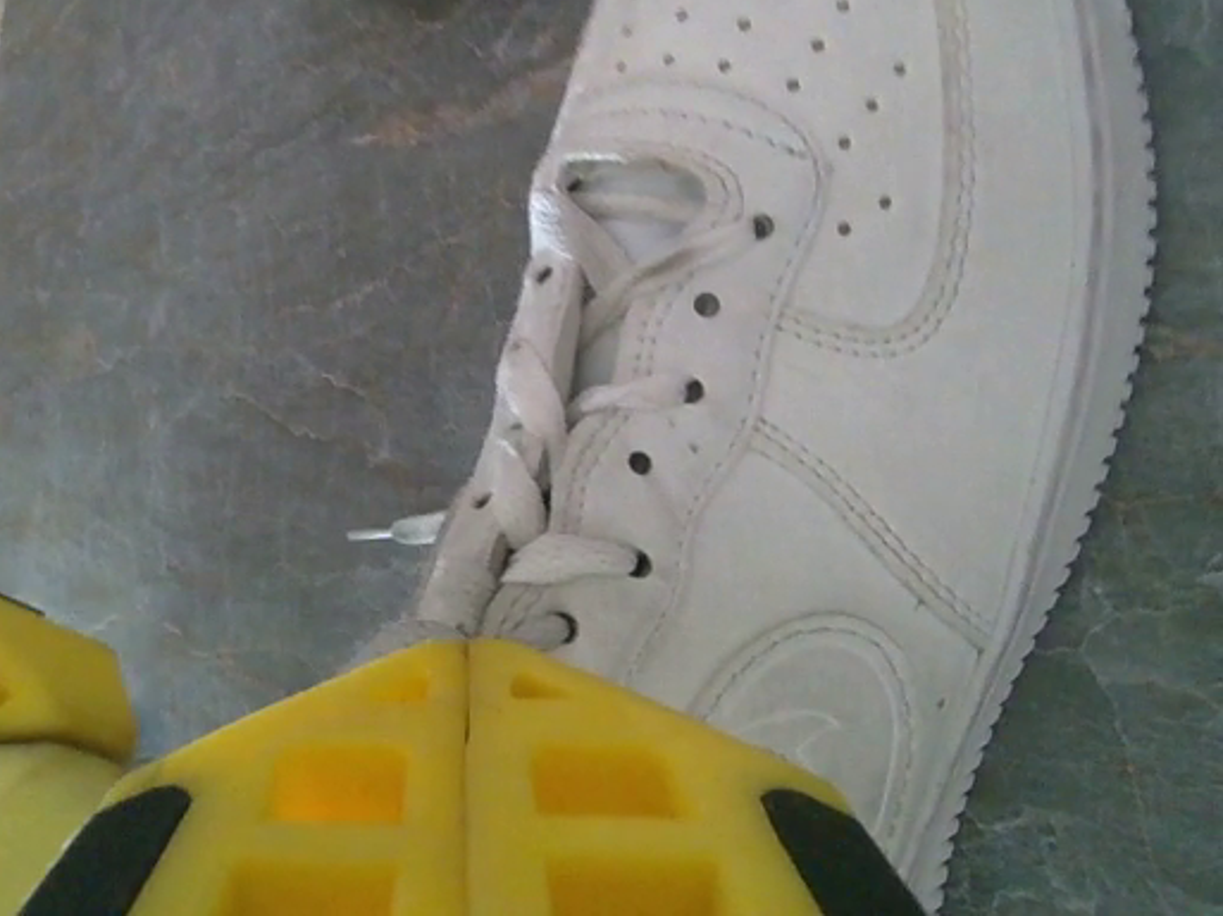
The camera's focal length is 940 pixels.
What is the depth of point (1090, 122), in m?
0.14
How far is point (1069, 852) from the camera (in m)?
0.16
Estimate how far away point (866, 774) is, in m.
0.13
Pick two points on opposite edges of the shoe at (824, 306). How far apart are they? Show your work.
Actual size ~ 10.2 cm
Edges: (530, 203), (1122, 411)
Size in pixels = sqrt((1122 - 530)**2 + (411 - 203)**2) = 627 px
